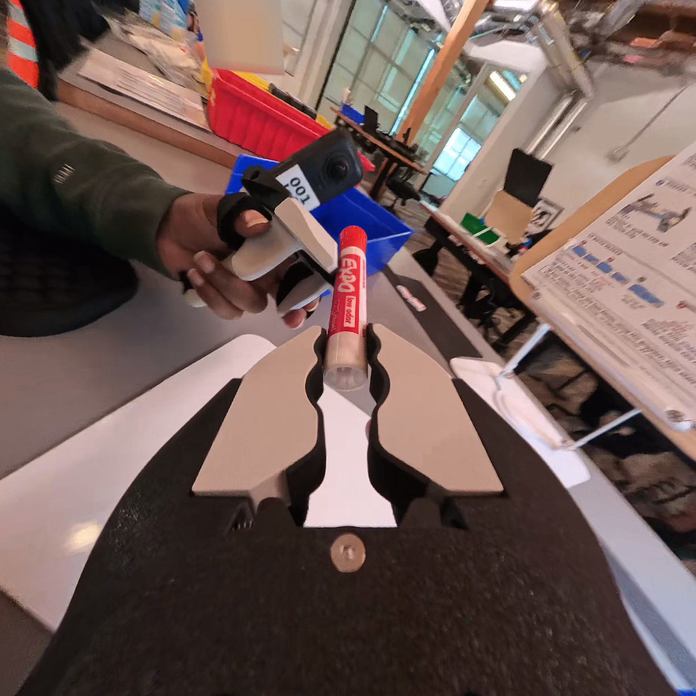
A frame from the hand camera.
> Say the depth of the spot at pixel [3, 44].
Around 219.3 centimeters.
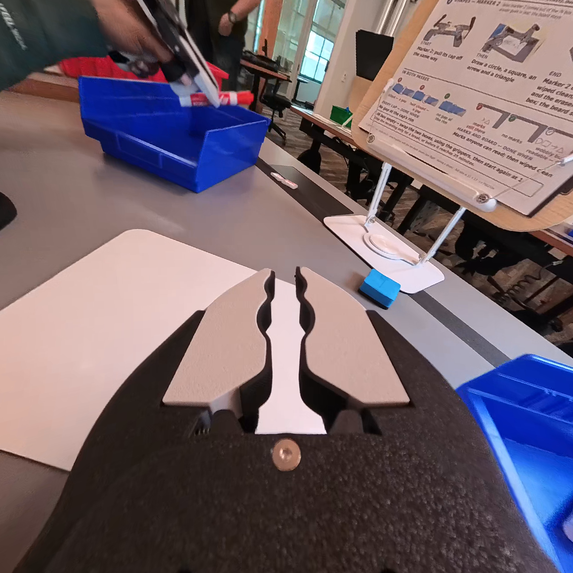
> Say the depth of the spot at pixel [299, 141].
Around 430.2 centimeters.
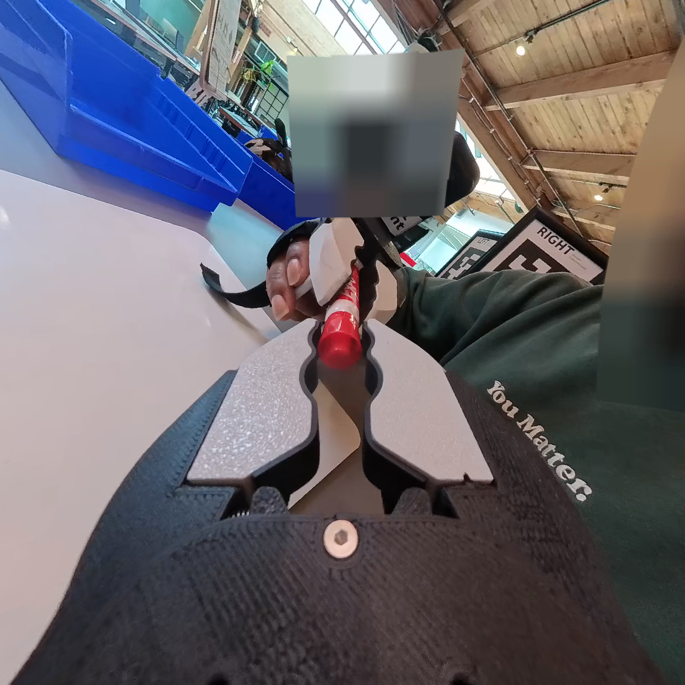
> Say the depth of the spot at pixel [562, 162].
Around 430.4 centimeters.
